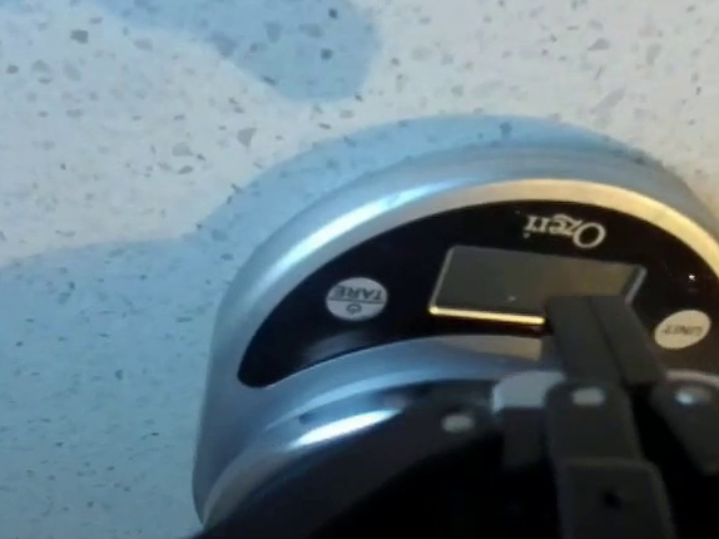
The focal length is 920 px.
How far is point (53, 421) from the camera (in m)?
0.283
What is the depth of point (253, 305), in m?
0.224
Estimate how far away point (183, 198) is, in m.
0.226
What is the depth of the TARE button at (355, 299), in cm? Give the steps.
Physical size ≈ 1.5 cm
Opposite edges: (325, 299), (387, 299)
Size in pixels = 387 − 325 = 62 px
Depth = focal length × physical size / size in pixels = 920 × 1.5 / 62 = 22.3 cm
